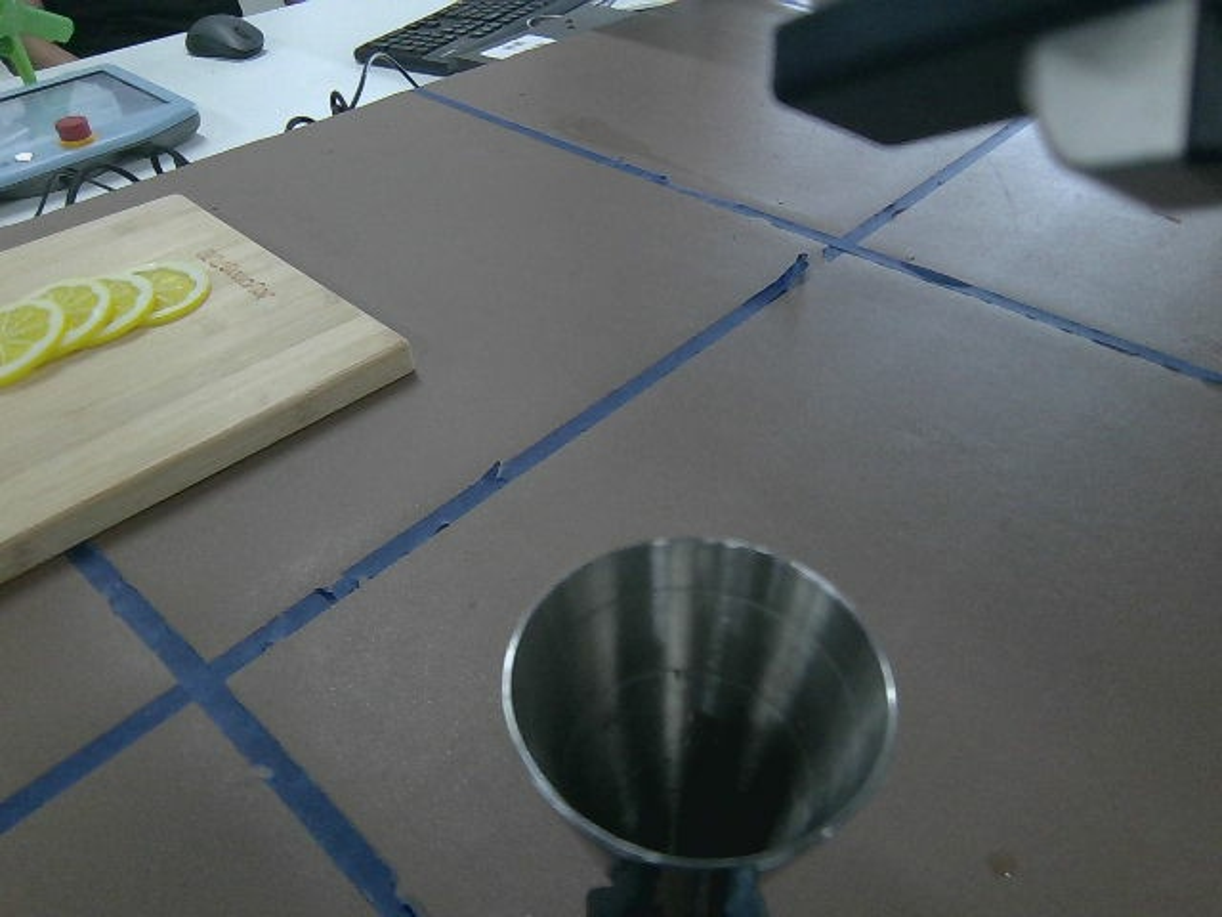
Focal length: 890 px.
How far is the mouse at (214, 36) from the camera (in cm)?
112.4
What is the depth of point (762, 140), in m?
0.624
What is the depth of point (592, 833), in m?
0.136
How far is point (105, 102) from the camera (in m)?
0.910
